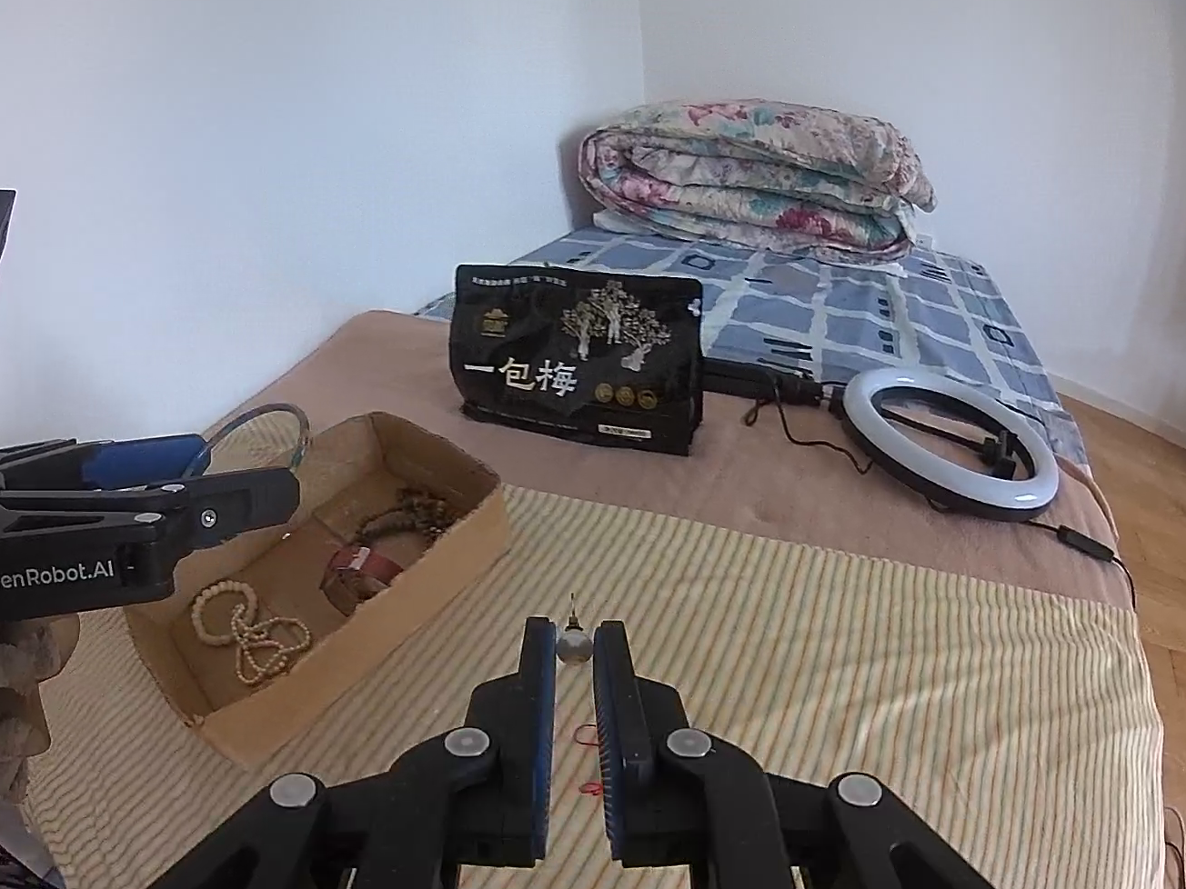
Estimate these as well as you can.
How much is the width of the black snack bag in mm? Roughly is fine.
~151 mm
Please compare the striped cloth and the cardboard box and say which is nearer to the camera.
the striped cloth
